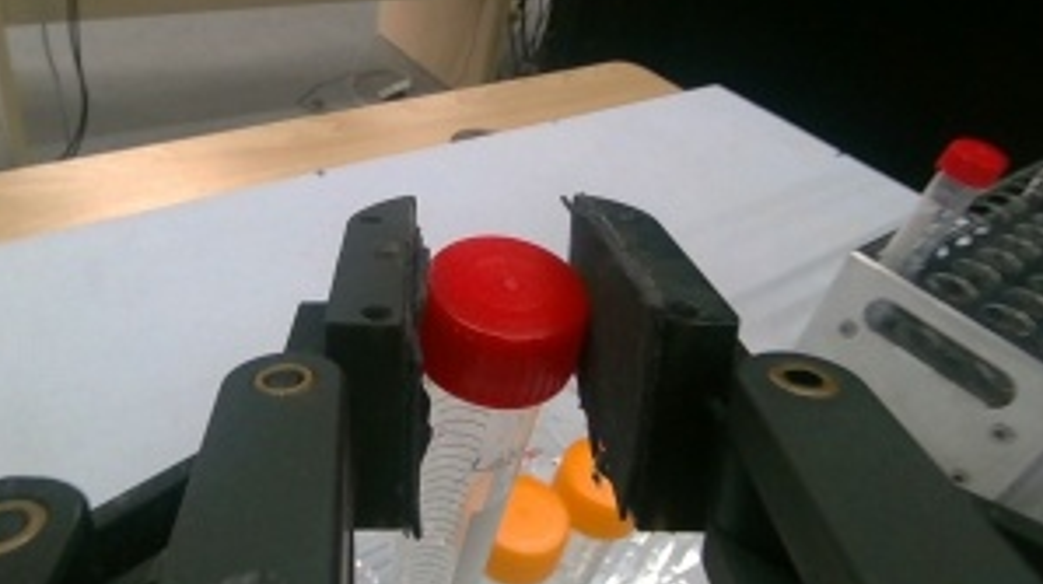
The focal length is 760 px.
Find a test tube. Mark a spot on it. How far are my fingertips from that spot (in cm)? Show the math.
Where the fingertips would meet: pixel (483, 265), depth ≈ 11.2 cm
Test tube: pixel (971, 162), depth ≈ 30.3 cm
Ahead = object depth - fingertip depth = 30.3 - 11.2 = 19.1 cm
Right of the fingertips ≈ 21.3 cm
Down from the fingertips ≈ -3.8 cm
Straight-line distance = sqrt(ahead^2 + right^2 + down^2) = sqrt(19.1^2 + 21.3^2 + (-3.8)^2) = 28.9 cm
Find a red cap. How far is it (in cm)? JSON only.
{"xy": [505, 295], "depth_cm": 9.3}
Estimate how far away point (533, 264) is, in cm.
10.0
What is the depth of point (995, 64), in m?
0.907
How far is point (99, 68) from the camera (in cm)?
202.9
